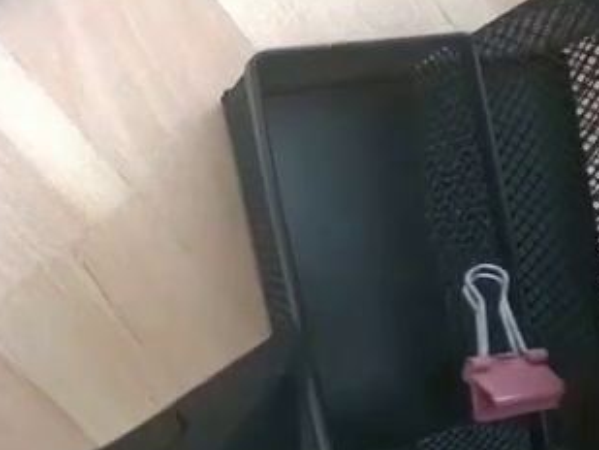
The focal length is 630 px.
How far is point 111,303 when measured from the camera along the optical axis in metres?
0.155

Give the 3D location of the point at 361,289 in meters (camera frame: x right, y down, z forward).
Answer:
(0.017, 0.018, 0.170)

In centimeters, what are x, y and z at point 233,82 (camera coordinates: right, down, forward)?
(-1.6, -3.6, 16.5)

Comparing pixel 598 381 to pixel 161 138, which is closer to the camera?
pixel 598 381

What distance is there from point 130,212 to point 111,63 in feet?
0.117

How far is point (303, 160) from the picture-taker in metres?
0.167

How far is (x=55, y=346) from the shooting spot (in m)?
0.151

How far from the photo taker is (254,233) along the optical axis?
6.16 inches

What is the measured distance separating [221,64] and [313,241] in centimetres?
5.0

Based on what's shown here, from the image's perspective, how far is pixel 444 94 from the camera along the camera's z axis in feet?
0.517

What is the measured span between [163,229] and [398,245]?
0.204 feet

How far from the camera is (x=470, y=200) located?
159 millimetres

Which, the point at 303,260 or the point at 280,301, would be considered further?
the point at 303,260

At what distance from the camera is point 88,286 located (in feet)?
0.505

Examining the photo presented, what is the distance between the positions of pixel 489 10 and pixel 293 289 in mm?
111

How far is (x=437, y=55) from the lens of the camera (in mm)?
153

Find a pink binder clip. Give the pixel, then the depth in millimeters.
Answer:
[510, 379], 94 millimeters

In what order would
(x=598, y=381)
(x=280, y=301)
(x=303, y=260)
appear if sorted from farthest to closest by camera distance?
1. (x=303, y=260)
2. (x=280, y=301)
3. (x=598, y=381)
